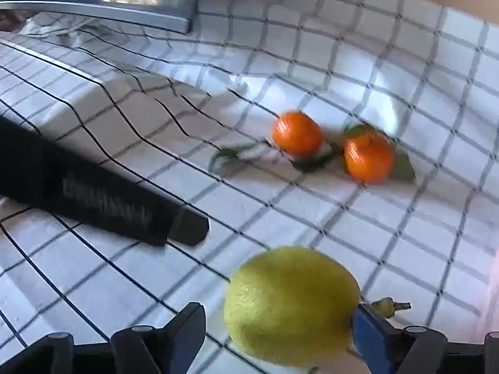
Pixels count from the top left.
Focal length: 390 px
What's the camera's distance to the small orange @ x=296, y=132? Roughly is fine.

323 mm.

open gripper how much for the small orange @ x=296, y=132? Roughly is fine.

45 mm.

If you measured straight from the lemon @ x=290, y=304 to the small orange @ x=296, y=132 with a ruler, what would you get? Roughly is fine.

225 mm.

